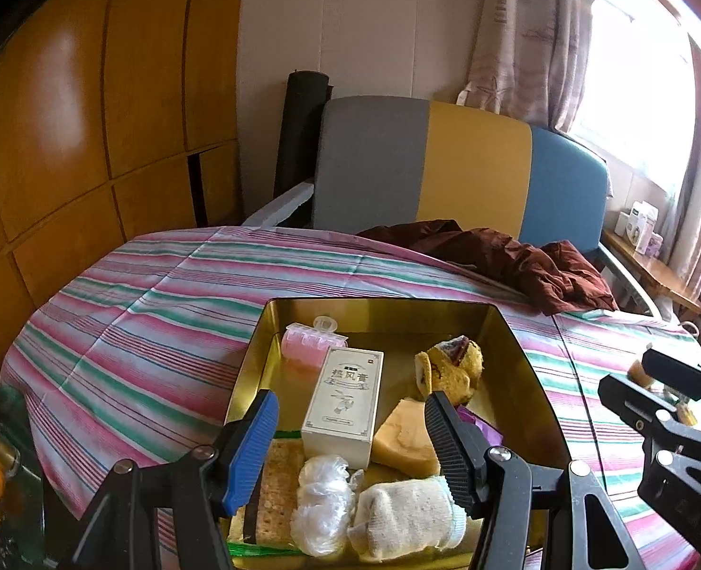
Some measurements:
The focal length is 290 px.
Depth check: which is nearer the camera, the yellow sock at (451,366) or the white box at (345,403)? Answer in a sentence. That's the white box.
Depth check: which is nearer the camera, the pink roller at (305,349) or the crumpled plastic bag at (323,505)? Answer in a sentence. That's the crumpled plastic bag.
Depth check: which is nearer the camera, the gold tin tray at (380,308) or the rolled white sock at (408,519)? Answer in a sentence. That's the rolled white sock.
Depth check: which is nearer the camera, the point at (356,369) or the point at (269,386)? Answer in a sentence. That's the point at (356,369).
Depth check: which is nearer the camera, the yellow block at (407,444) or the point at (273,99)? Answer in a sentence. That's the yellow block at (407,444).
